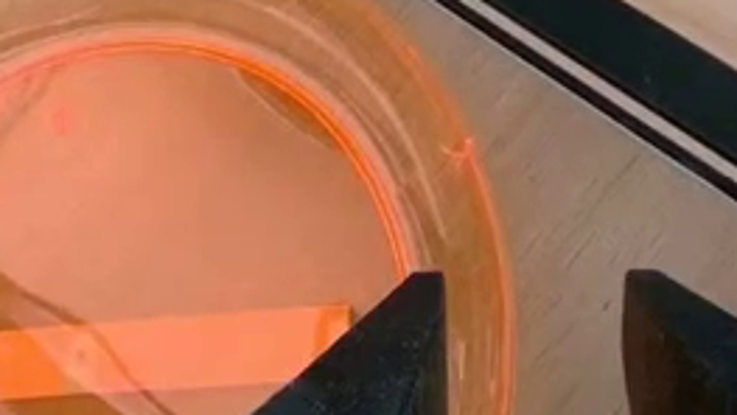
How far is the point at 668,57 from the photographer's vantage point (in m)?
0.118

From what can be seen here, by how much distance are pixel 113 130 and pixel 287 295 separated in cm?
4.7

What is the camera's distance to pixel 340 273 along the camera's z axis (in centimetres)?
15.8

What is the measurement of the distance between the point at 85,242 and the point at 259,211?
0.034 m

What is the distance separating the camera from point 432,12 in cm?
16.6

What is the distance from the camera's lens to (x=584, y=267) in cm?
14.6

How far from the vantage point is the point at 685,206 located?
14.4 centimetres

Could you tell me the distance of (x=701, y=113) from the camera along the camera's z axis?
0.375 feet

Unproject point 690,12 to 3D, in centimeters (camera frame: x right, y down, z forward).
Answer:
(11.1, -6.7, 30.0)

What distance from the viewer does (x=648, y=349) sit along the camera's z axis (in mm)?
93

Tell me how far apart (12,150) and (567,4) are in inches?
4.36

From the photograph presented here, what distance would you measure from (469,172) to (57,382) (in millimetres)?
81

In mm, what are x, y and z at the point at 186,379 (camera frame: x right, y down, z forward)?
(-30, 29, 161)

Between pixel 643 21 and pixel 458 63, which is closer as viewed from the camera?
pixel 643 21

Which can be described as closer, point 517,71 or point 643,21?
point 643,21

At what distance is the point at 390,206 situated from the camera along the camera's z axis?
153mm

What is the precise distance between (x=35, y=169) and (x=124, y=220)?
21 mm

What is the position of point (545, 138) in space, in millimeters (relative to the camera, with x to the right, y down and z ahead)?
(31, -12, 154)

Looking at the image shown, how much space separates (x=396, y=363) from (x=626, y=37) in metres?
0.063

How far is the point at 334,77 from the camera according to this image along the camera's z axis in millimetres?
161
